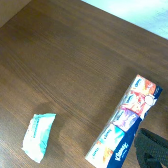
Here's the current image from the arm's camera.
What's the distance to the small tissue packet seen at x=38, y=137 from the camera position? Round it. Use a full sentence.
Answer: Judging by eye, the small tissue packet seen at x=38, y=137 is 15 inches from the camera.
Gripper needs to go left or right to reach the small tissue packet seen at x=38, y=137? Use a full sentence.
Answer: Relative to the end effector, the small tissue packet seen at x=38, y=137 falls on the left.
